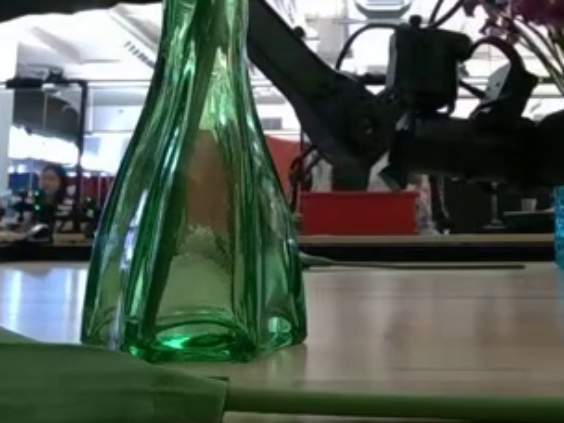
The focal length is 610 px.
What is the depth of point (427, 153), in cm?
53.0
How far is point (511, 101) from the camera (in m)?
0.55
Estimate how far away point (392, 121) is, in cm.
50.7
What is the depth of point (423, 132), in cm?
52.9
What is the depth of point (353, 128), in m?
0.49
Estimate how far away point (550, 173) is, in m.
0.49
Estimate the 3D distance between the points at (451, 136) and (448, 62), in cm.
6.8
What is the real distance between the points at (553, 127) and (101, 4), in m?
0.38
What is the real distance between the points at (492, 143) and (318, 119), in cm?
15.9
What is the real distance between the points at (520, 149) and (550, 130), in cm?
4.7
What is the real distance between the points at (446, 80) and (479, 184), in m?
0.15
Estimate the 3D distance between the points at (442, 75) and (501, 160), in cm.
9.3
